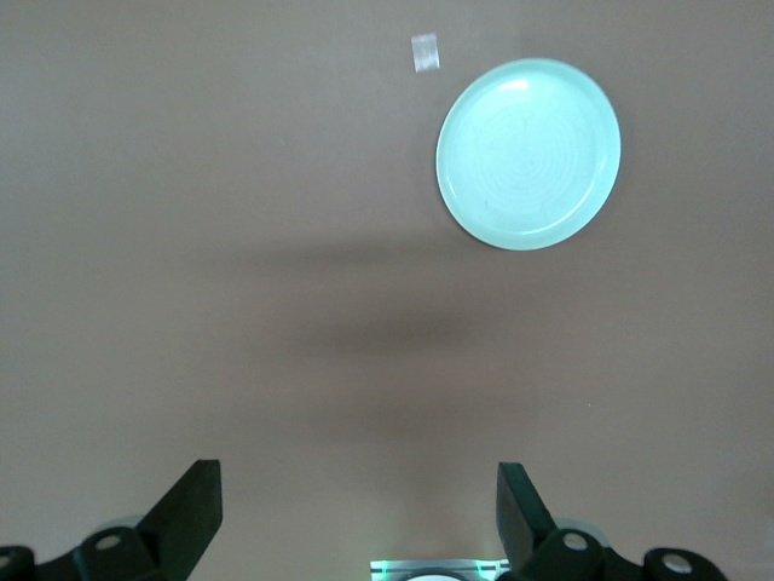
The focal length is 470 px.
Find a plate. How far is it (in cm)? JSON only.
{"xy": [527, 156], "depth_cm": 48.1}
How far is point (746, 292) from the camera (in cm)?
52.1
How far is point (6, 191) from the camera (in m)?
0.499
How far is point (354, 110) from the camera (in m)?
0.471
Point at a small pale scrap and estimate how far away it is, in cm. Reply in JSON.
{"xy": [426, 42], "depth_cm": 45.1}
